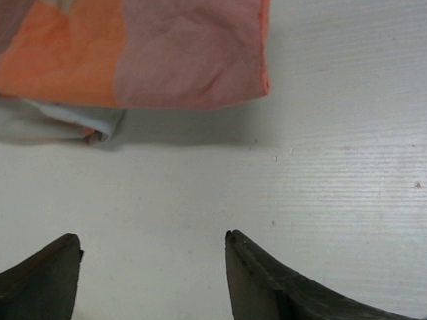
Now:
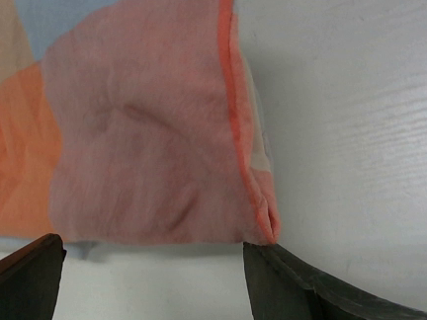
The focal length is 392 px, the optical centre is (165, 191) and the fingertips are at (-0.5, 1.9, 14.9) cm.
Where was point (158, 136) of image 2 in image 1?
[208, 31]
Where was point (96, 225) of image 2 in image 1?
[149, 88]
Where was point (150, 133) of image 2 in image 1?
[203, 30]
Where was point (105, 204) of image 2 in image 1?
[158, 74]
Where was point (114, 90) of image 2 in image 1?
out of view
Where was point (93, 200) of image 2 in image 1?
[149, 71]
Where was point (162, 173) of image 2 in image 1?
[205, 54]
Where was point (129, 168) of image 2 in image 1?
[180, 53]
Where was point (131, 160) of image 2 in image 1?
[183, 48]
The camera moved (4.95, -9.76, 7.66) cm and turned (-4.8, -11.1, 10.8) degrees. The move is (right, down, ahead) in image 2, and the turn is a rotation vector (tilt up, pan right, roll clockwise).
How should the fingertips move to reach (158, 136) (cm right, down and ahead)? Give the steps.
Same point in image 1: (208, 31)
Lens distortion: small
Corrected for the turn = (208, 31) rotated by (4.8, 11.1, -10.8) degrees = (253, -28)
Shift in y = -28 − 136 = -164 px
Pixels from centre = -28 − 191 = -219 px
Depth = (focal length × move down − pixels from centre × move ahead) ÷ shift = (392 × (-9.76) − (-219) × 7.66) ÷ (-164) = (-3825.92 − (-1677.54)) ÷ (-164) = -2148.38 ÷ (-164) = 13.1 cm
Right of the camera = (x − centre x) × depth ÷ focal length = (158 − 165) × 13.1 ÷ 392 = -0.2 cm
Down from the camera = (y − centre y) × depth ÷ focal length = (136 − 191) × 13.1 ÷ 392 = -1.8 cm
Offset = (right, down, depth) − fingertips = (-0.2, -1.8, 13.1) − (-0.5, 1.9, 14.9) = (0.3, -3.7, -1.8) cm
Between the fingers? no
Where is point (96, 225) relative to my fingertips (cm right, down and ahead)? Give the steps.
Same point in image 1: (149, 88)
Lens distortion: small
Corrected for the turn = (149, 88) rotated by (4.8, 11.1, -10.8) degrees = (203, 49)
Shift in y = 49 − 225 = -176 px
Pixels from centre = 49 − 191 = -142 px
Depth = (focal length × move down − pixels from centre × move ahead) ÷ shift = (392 × (-9.76) − (-142) × 7.66) ÷ (-176) = (-3825.92 − (-1087.72)) ÷ (-176) = -2738.2 ÷ (-176) = 15.6 cm
Right of the camera = (x − centre x) × depth ÷ focal length = (96 − 165) × 15.6 ÷ 392 = -2.7 cm
Down from the camera = (y − centre y) × depth ÷ focal length = (225 − 191) × 15.6 ÷ 392 = 1.4 cm
Offset = (right, down, depth) − fingertips = (-2.7, 1.4, 15.6) − (-0.5, 1.9, 14.9) = (-2.2, -0.5, 0.7) cm
Between the fingers? maybe
